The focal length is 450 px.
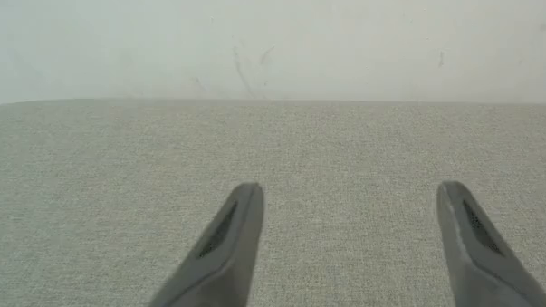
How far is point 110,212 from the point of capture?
0.323 m

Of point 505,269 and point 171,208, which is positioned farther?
point 171,208

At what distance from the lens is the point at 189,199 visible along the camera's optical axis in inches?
12.76

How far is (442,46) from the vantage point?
543 millimetres

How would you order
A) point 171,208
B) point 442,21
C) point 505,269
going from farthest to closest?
point 442,21 → point 171,208 → point 505,269

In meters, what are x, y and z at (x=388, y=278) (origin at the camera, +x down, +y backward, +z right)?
(0.069, -0.244, 0.063)

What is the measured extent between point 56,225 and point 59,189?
1.69 inches

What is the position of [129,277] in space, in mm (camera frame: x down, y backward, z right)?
(68, -271, -77)

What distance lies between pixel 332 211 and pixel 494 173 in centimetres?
12.5

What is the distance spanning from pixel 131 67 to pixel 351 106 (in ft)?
1.107

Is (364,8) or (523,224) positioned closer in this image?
(523,224)

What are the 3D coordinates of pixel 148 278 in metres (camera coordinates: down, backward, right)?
(0.069, -0.268, -0.066)

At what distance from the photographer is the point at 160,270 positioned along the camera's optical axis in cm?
27.3

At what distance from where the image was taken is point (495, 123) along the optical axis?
14.44 inches

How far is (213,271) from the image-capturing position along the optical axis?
7.9cm

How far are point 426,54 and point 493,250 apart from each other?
0.525 meters

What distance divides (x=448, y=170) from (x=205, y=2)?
37.9 cm

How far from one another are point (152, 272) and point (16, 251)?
9.0 cm

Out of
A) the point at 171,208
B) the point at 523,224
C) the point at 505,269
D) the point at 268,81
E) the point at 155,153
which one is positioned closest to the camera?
the point at 505,269

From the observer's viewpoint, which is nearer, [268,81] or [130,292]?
[130,292]

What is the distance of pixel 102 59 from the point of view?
633 mm

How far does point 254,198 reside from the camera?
0.099 m

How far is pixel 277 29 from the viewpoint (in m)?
0.569
